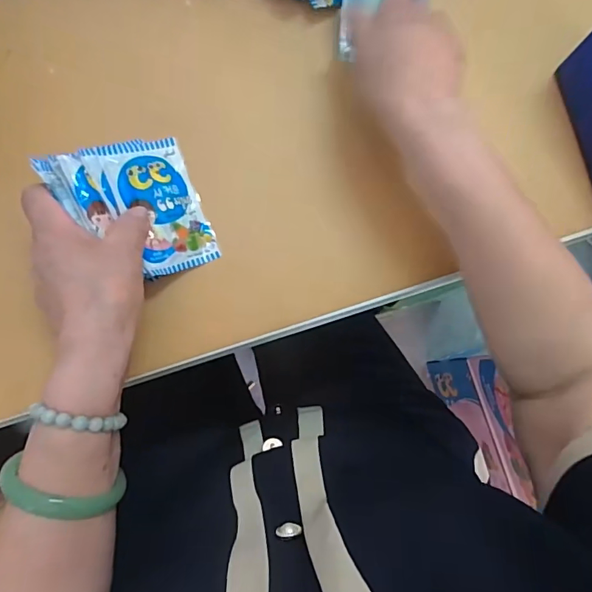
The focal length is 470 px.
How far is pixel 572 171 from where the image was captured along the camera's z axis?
1.436 ft

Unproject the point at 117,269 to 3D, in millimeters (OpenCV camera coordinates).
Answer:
(-120, -17, 328)

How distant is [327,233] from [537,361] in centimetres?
21.4

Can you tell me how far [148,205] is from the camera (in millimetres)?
380

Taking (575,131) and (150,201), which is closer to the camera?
(150,201)

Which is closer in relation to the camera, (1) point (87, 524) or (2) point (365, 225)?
(1) point (87, 524)

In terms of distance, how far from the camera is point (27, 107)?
420 millimetres

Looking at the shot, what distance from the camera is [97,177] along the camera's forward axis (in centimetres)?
36.0

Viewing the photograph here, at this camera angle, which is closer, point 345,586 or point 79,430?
point 345,586

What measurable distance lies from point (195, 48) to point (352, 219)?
0.208 meters

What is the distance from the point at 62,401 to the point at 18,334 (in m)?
0.139

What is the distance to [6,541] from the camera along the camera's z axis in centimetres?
29.2

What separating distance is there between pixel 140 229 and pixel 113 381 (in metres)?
0.115

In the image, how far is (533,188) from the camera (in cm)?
45.0

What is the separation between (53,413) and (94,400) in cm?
2.4

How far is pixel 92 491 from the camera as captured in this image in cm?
30.9

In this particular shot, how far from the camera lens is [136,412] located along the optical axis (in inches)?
19.22

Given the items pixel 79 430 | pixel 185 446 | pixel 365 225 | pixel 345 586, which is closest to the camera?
pixel 345 586

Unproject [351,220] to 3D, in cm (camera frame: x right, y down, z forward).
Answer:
(5.3, -6.9, 43.4)

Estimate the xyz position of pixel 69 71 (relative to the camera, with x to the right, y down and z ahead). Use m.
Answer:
(-0.193, -0.192, 0.431)

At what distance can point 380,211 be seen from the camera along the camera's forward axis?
0.425 m

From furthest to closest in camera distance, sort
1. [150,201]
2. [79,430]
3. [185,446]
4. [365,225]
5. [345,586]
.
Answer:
[185,446], [365,225], [150,201], [79,430], [345,586]

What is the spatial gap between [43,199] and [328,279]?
23.4cm
